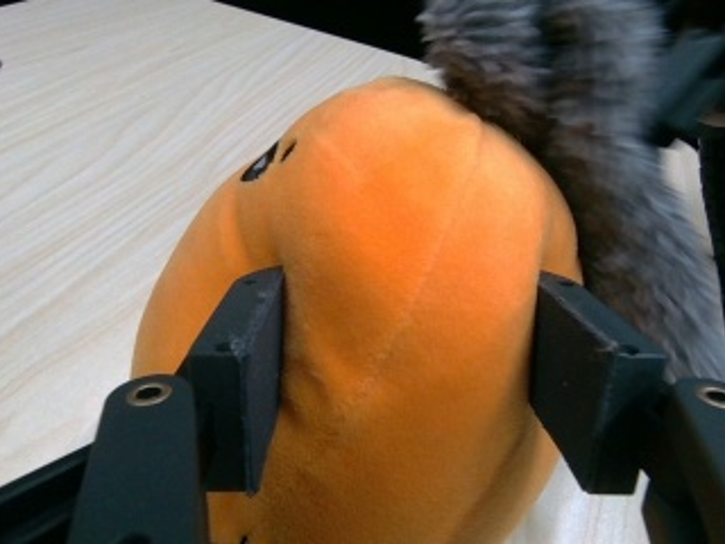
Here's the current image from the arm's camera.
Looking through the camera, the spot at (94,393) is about 18.6 centimeters away.
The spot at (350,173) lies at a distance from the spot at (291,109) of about 30.0 centimeters.
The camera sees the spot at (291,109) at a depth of 36.3 centimeters.
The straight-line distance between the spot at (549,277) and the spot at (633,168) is 3.9 centimeters.
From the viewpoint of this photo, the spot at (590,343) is 7.2 centimeters away.
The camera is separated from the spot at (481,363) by 8.1 centimeters.
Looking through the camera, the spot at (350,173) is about 8.6 centimeters away.
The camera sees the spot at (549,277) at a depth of 9.0 centimeters.
